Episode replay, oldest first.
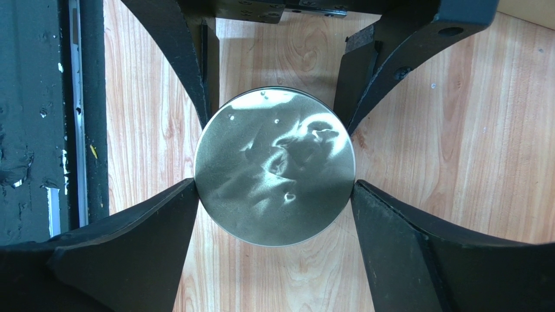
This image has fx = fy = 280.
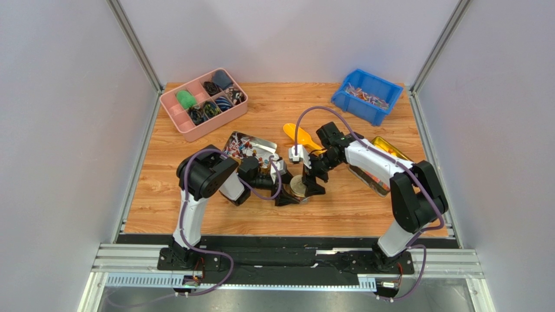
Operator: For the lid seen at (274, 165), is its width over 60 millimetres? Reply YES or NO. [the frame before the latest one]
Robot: YES
